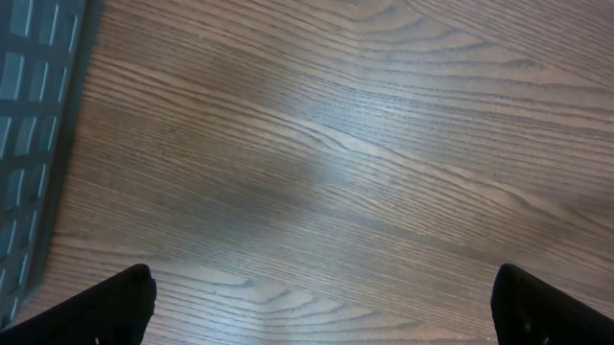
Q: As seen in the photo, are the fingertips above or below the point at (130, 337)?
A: above
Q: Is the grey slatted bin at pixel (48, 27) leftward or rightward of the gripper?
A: left
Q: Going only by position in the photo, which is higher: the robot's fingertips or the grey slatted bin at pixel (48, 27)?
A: the grey slatted bin at pixel (48, 27)
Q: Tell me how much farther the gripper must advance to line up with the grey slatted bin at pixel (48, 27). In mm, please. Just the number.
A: 138
